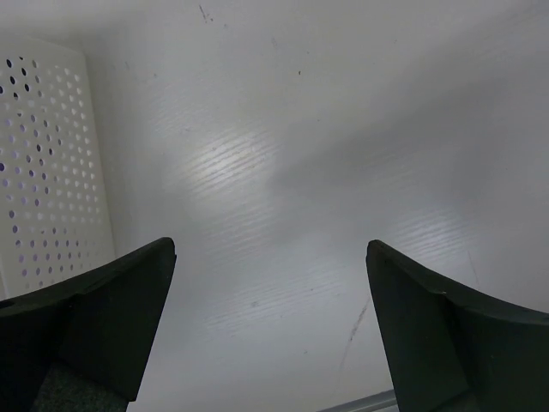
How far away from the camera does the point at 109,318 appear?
95 millimetres

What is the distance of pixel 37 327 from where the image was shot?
68 mm

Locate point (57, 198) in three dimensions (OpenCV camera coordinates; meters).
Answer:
(-0.153, -0.003, 0.226)

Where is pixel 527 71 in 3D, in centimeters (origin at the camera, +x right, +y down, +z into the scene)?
(16.4, -8.8, 22.3)

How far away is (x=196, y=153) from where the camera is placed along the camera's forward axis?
0.859ft

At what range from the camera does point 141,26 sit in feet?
0.807

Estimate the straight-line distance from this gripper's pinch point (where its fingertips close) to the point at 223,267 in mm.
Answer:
142

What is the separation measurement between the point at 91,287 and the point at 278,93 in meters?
0.193

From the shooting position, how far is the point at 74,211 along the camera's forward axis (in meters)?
0.241

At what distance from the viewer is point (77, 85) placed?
0.811 ft

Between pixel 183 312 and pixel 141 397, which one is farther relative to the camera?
pixel 141 397

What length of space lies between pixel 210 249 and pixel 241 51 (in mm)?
155

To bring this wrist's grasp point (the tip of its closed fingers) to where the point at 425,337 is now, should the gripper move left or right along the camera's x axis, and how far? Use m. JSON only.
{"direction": "right", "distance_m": 0.043}

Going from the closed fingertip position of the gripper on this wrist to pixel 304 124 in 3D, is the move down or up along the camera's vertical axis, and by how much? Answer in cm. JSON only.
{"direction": "up", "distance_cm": 7.7}

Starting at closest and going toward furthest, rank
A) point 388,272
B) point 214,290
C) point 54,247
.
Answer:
1. point 388,272
2. point 54,247
3. point 214,290

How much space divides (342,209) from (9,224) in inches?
8.43

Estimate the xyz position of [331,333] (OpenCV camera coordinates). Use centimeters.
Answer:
(4.1, 10.9, 28.2)

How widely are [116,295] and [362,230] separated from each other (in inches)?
7.71

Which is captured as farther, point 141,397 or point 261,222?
point 141,397

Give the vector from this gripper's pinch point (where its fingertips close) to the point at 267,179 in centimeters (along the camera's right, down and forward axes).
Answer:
(-0.6, -3.7, 11.1)

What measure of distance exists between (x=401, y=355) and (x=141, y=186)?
0.770 ft

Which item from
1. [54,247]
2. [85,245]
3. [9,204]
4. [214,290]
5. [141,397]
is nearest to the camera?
[9,204]

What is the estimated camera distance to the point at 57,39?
0.837 feet

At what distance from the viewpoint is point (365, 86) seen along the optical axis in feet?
0.778

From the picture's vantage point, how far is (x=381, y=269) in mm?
127

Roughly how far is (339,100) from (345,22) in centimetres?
5.2

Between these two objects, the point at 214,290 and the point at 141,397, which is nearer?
the point at 214,290
